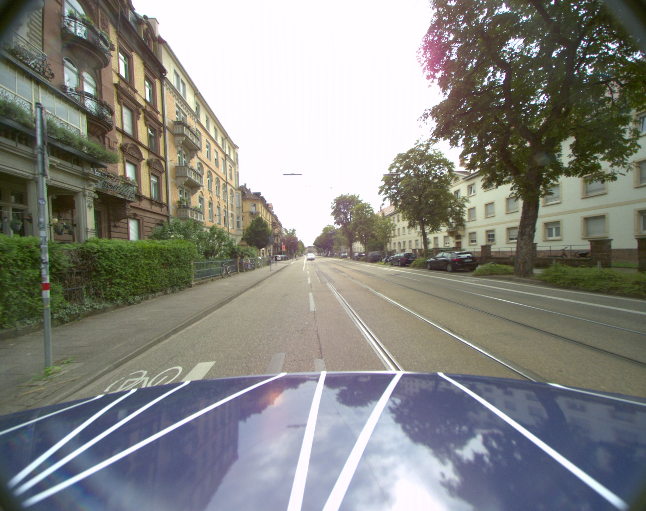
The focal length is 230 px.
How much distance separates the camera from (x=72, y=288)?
5538 millimetres

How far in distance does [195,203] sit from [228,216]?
1012 cm

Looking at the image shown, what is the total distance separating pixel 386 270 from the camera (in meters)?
19.3

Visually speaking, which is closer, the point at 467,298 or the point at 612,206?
the point at 467,298

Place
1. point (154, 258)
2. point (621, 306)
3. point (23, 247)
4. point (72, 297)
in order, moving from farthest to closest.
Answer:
1. point (154, 258)
2. point (621, 306)
3. point (72, 297)
4. point (23, 247)

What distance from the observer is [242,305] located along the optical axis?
318 inches

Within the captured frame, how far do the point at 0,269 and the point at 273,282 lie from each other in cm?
1066

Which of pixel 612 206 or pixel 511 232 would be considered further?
pixel 511 232

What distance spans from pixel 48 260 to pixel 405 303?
875cm

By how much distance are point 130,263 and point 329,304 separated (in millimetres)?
6343

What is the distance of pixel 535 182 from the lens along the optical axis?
9.83 meters

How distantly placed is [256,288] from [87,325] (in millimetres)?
7181

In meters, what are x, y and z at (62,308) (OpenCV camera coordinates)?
(-6.15, 1.17, 5.32)

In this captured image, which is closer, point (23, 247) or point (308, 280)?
point (23, 247)

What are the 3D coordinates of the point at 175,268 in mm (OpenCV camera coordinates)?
(-6191, 449, 9432)

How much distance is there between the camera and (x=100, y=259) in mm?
6115

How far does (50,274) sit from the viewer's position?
4877 mm

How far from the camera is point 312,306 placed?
23.4ft

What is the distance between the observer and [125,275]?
6.85 meters

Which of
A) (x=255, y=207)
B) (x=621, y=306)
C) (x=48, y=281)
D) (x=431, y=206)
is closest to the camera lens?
(x=48, y=281)

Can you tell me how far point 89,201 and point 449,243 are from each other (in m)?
36.4

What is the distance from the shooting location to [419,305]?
6.88 m

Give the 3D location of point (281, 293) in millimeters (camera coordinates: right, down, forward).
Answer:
(-1893, 1555, 10038)
